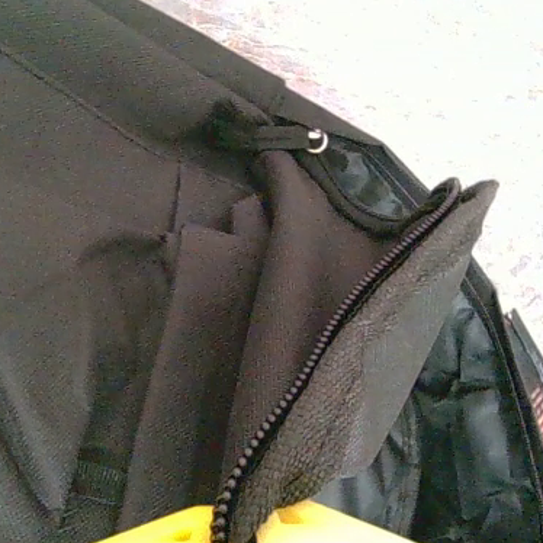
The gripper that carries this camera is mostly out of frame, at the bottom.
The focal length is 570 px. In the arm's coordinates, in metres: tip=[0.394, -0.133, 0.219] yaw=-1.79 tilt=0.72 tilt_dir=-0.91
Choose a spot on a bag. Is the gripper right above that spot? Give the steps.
Bag: at (99, 285)
Going straight down, the gripper lands at: (56, 426)
Error right in the picture ≈ 0.022 m
Error up in the picture ≈ 0.058 m
Picture right, in the arm's axes = (cos(yaw), sin(yaw)) = (cos(-1.79), sin(-1.79)) = (-0.217, -0.976)
Picture up, in the arm's axes = (-sin(yaw), cos(yaw)) = (0.976, -0.217)
Move = error right · picture right + error up · picture up = 0.022 · (-0.217, -0.976) + 0.058 · (0.976, -0.217) = (0.052, -0.034) m
Target = tip + move = (0.394, -0.133) + (0.052, -0.034) = (0.446, -0.167) m
Length of the move = √(0.052² + (-0.034)²) = 0.062 m
Lined up (within 0.02 m)? 0.062 ≥ 0.02, so no
